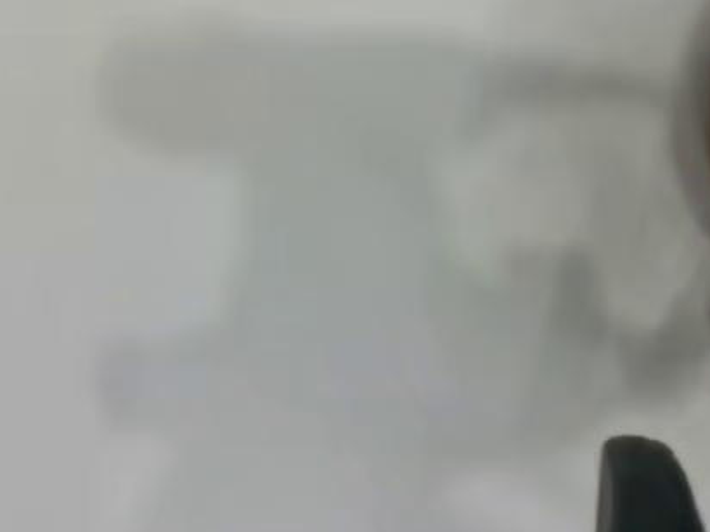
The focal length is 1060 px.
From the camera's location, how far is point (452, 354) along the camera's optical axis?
0.956ft

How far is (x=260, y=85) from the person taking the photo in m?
0.28

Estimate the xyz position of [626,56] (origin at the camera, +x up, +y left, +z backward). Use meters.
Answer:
(0.055, -0.071, -0.276)

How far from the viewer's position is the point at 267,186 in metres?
0.28

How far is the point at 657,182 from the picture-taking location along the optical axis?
283 mm

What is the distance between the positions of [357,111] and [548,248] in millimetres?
63

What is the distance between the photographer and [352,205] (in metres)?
0.28

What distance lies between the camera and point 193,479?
297 mm

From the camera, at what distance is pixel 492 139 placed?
0.28 m

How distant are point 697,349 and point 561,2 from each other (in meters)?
0.10

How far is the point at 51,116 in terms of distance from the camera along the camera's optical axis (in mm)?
278

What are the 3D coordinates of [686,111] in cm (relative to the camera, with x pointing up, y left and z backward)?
(4.1, -8.9, -27.9)

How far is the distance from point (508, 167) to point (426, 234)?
0.093 ft

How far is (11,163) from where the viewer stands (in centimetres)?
28.0

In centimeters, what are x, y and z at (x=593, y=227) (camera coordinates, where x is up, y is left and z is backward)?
(1.0, -6.5, -28.5)

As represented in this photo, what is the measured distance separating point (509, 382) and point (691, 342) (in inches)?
2.06

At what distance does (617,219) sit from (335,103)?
82mm

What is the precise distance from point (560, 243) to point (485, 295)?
0.03 meters
